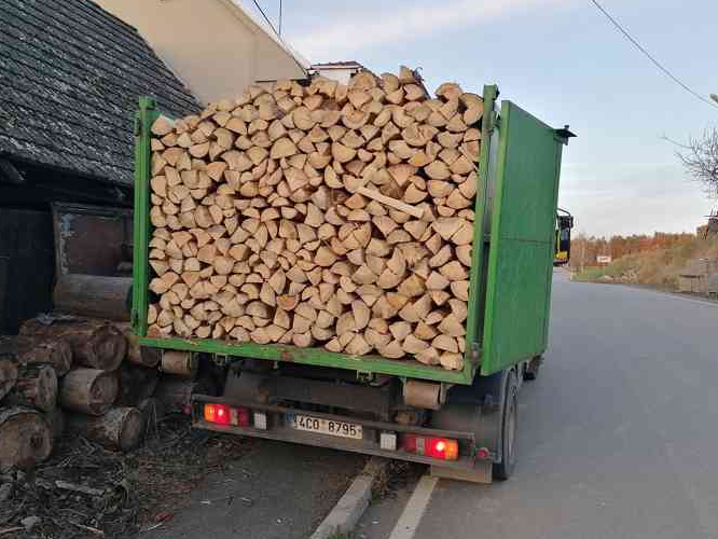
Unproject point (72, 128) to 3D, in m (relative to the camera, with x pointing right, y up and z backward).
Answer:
(-2.96, 1.45, -6.79)

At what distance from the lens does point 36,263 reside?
632cm

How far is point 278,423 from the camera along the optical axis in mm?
4870

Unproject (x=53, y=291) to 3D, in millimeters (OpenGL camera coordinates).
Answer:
(-2883, -208, -6221)

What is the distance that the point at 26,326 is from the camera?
17.8ft

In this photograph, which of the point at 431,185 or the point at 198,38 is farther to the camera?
the point at 198,38

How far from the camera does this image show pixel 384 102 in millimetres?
4304

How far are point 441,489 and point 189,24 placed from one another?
12.0 m

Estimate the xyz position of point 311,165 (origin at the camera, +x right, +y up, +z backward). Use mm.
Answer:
(-319, 693, -4413)

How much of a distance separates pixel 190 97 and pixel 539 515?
9.51 metres

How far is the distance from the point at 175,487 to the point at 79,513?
78 centimetres

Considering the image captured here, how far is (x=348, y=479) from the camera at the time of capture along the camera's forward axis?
5.07 meters

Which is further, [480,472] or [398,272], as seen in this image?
[480,472]

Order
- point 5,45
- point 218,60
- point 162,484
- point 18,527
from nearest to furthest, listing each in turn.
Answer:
1. point 18,527
2. point 162,484
3. point 5,45
4. point 218,60

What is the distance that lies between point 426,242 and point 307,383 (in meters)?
1.45

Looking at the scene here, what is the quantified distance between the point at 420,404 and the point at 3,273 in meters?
4.04

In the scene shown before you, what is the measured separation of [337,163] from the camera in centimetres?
436

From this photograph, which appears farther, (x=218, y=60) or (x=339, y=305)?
(x=218, y=60)

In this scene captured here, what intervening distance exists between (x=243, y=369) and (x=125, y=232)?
10.3 feet

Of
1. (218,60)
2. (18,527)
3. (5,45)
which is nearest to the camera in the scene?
(18,527)

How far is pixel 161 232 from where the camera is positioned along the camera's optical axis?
486cm

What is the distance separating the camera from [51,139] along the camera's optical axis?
20.5ft

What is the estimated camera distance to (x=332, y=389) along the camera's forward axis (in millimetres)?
4777
